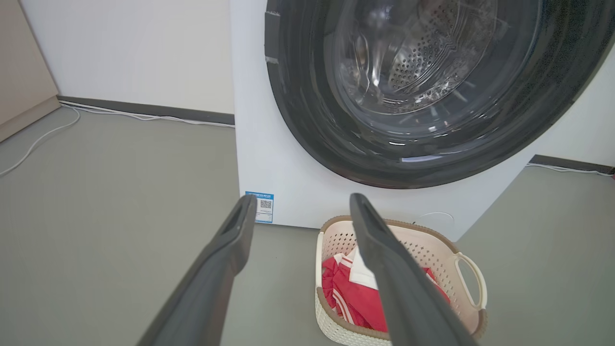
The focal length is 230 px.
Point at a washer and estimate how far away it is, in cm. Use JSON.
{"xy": [404, 94], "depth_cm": 42.1}
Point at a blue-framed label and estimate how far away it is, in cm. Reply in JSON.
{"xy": [263, 197], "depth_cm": 55.2}
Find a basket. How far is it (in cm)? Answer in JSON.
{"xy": [436, 253], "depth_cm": 51.0}
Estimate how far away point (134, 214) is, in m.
0.62
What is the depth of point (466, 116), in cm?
40.4
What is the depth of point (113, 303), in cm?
45.1
